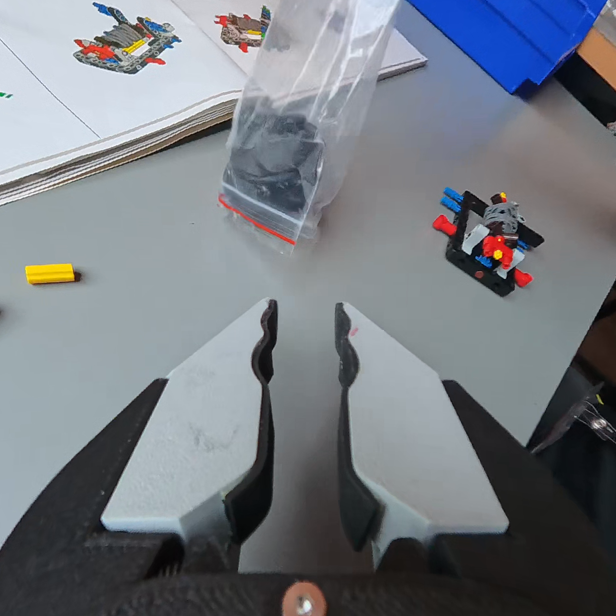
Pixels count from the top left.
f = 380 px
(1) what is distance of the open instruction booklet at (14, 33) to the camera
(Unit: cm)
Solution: about 22 centimeters
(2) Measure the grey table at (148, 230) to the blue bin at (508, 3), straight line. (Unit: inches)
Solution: about 20 inches
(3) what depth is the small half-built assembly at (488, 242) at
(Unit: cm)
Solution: about 27 centimeters
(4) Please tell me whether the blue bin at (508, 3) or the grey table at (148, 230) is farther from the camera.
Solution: the blue bin
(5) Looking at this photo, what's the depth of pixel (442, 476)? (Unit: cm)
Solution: about 7 centimeters
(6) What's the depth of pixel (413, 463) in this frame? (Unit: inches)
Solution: about 3 inches
